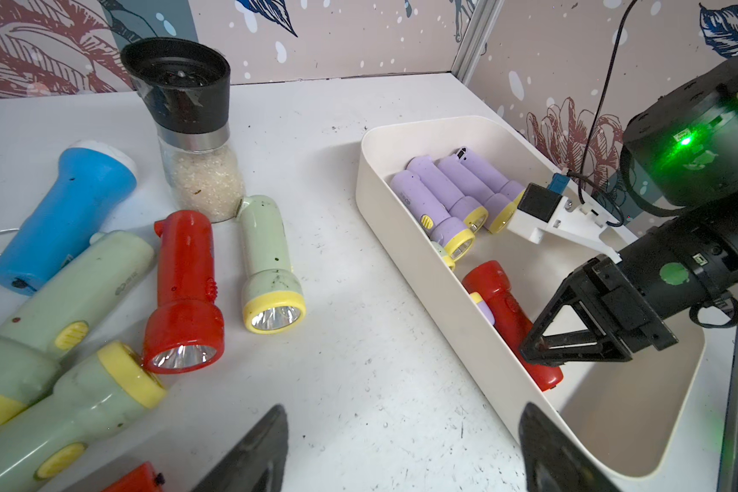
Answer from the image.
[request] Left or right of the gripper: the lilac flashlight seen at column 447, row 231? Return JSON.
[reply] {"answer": "right"}
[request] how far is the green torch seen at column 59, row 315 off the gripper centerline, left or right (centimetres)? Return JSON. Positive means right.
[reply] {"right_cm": -21.1}
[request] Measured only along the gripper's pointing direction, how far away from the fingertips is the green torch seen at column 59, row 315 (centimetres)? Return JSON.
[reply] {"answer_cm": 7.9}
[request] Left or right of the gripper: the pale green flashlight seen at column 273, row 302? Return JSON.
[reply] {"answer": "left"}
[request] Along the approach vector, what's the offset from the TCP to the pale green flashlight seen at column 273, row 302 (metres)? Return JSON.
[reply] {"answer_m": 0.111}
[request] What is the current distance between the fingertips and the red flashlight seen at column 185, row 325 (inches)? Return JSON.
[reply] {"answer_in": 6.7}
